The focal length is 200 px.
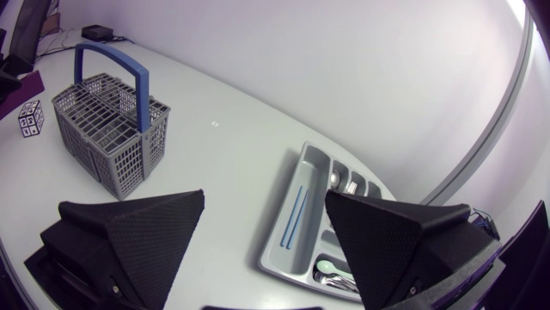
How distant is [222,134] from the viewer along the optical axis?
49.5 cm

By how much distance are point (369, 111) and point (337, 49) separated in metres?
0.255

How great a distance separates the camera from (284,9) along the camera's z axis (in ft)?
1.778

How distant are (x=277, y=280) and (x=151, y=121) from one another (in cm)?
32.7

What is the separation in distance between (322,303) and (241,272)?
0.531ft

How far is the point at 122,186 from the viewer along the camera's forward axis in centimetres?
24.9

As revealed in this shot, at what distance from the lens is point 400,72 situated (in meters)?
0.538

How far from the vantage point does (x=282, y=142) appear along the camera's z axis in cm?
58.3

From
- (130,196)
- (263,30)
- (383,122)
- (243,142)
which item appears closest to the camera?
(130,196)

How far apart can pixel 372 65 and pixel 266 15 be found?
40.2cm

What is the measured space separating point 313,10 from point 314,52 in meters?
0.151

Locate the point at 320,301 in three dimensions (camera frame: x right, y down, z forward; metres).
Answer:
(0.096, 0.280, 0.257)

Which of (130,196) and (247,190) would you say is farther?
(247,190)

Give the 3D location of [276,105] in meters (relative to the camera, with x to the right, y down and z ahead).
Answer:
(0.035, -0.152, 0.740)

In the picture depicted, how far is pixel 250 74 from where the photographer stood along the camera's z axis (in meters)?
0.703

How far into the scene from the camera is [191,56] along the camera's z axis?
717mm

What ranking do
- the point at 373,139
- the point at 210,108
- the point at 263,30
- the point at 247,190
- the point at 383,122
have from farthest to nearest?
the point at 373,139 → the point at 383,122 → the point at 263,30 → the point at 210,108 → the point at 247,190

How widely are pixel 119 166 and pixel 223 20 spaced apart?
2.066 feet

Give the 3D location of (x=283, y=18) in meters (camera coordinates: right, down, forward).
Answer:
(0.054, -0.428, 0.561)

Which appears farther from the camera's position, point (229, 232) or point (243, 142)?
point (243, 142)

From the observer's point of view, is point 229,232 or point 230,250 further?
point 229,232

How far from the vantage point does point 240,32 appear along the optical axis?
0.623 meters

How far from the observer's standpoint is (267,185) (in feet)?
1.406
